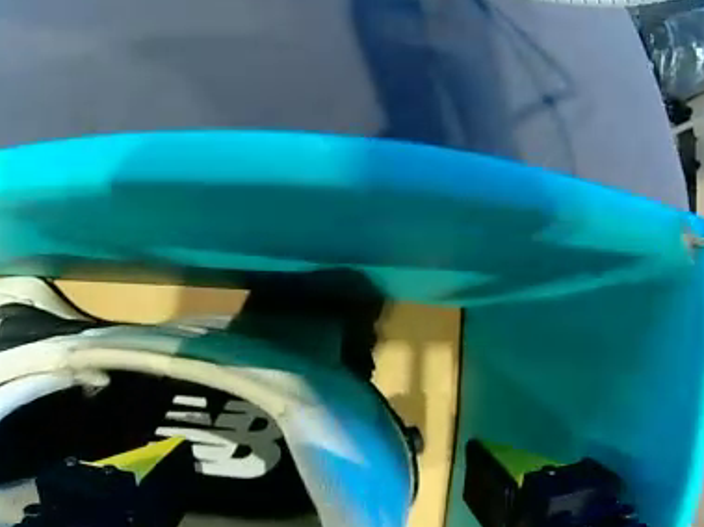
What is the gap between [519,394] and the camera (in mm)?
133

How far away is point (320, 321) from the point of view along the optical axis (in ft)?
0.557

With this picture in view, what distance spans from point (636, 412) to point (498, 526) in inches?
1.77

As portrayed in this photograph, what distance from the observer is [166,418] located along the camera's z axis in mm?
122

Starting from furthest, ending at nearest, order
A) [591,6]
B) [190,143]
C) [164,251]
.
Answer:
[591,6] > [164,251] > [190,143]

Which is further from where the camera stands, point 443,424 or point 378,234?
point 443,424

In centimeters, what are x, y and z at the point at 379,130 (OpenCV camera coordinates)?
(1.6, -7.2, 20.5)

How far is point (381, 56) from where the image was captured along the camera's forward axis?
213mm

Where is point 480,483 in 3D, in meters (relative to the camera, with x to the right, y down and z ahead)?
(0.035, 0.058, 0.090)

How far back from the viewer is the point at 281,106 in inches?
7.83

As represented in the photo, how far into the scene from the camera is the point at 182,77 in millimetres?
194

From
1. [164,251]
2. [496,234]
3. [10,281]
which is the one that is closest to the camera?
[496,234]

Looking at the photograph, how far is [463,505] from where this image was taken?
0.520ft

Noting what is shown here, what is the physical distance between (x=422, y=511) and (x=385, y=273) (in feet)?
0.458

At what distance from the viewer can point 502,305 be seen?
152 mm

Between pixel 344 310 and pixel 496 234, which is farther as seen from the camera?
pixel 344 310

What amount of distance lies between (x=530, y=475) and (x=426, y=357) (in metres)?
0.114

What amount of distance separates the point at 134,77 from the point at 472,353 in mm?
241

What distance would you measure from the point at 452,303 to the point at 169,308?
132 mm

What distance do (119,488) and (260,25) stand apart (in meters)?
0.243

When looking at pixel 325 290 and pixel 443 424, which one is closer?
pixel 325 290

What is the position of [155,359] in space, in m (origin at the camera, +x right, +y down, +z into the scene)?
(-0.047, 0.023, 0.084)

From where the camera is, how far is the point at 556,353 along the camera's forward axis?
114 millimetres
